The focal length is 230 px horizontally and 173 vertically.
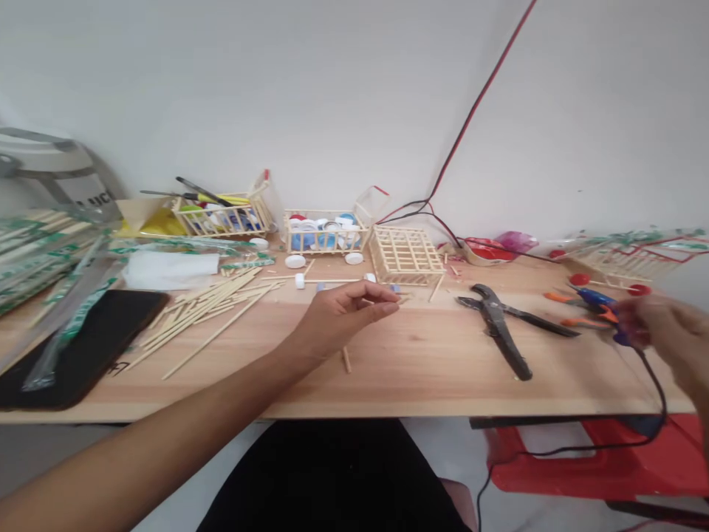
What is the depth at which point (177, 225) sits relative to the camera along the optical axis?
0.41 m

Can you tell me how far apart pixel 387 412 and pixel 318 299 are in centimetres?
18.4

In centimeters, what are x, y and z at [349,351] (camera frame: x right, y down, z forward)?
(-0.6, 14.1, 29.1)

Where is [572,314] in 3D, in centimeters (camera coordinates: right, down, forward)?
(38.6, 11.3, 40.8)

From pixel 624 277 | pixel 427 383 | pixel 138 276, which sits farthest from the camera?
pixel 624 277

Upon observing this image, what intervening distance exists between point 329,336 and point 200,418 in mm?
120

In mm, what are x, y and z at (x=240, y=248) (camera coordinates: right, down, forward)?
(-192, -39, 398)

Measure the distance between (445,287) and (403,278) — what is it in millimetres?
82

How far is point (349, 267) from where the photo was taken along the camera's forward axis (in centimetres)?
43.2

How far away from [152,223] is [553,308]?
0.70m

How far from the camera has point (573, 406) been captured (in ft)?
0.90

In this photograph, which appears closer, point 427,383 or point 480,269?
point 427,383

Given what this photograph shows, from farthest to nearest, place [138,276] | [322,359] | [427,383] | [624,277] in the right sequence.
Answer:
[624,277], [138,276], [427,383], [322,359]

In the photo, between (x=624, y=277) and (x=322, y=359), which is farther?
(x=624, y=277)

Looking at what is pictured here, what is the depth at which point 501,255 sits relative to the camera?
490mm

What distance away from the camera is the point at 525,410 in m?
0.26

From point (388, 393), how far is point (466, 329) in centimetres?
16.1

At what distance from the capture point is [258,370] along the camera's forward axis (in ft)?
0.64

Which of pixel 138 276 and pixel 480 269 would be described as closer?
pixel 138 276

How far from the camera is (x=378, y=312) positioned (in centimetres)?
23.3

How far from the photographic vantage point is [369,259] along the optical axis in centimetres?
45.1

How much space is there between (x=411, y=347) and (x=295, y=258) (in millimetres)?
246

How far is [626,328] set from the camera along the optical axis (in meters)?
0.26
